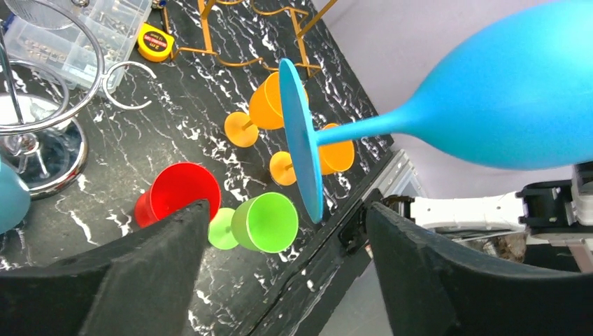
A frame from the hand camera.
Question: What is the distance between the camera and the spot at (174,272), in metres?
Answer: 0.103 metres.

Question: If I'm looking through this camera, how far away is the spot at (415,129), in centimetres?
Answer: 14.5 centimetres.

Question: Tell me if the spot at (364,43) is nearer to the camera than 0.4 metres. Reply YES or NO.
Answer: NO.

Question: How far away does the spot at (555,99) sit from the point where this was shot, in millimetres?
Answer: 116 millimetres.

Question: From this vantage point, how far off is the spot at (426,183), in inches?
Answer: 37.1 inches.

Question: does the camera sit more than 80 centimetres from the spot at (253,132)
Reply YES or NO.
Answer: NO.

